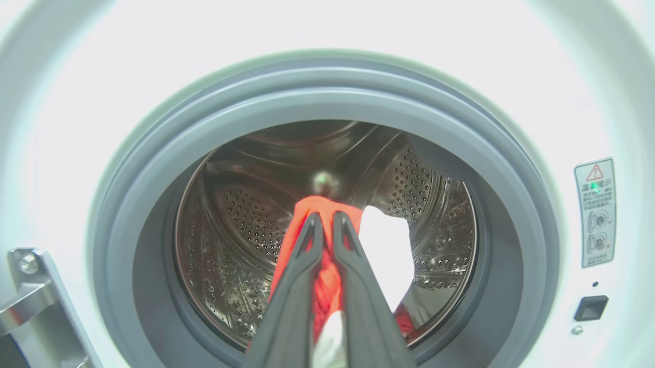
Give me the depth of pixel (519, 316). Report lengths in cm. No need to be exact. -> It's about 18 cm away.
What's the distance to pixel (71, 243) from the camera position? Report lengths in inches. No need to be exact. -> That's 6 in.
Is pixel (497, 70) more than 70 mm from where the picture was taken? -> Yes
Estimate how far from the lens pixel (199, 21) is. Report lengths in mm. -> That's 116 mm.
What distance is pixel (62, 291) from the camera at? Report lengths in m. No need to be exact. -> Approximately 0.17 m.
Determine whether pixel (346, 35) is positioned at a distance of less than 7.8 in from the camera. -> Yes
